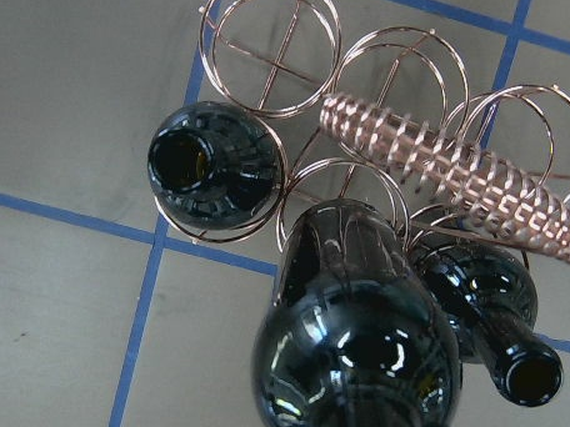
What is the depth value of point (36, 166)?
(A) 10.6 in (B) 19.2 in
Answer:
B
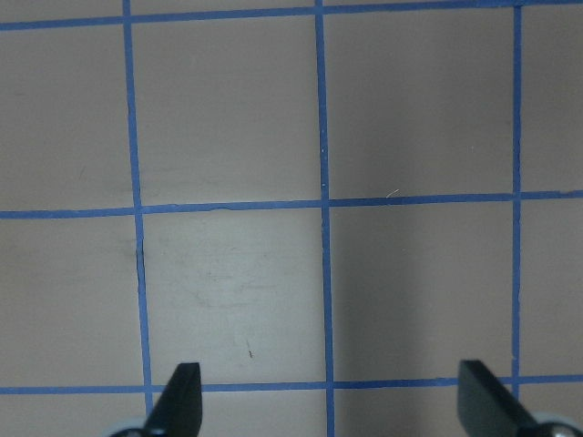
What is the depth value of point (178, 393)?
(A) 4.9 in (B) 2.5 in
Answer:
A
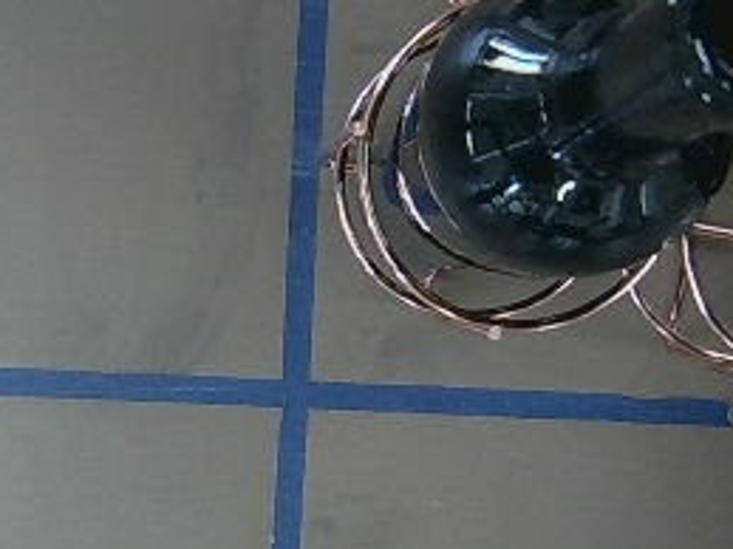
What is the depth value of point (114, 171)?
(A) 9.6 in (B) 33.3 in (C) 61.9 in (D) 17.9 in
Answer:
D
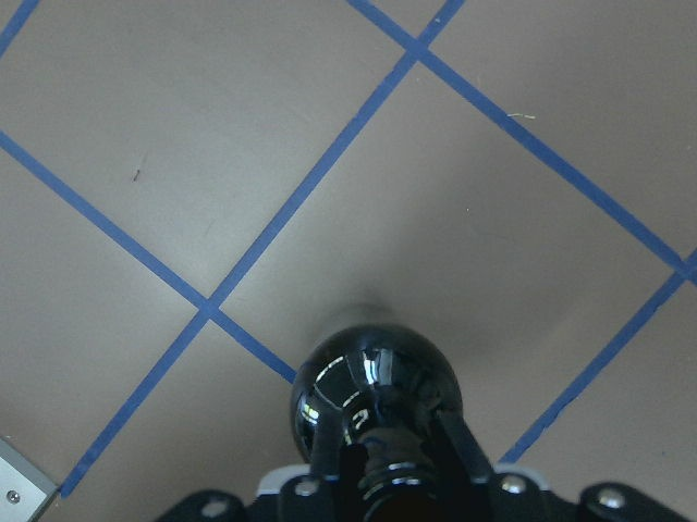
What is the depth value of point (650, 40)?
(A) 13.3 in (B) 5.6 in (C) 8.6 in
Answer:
A
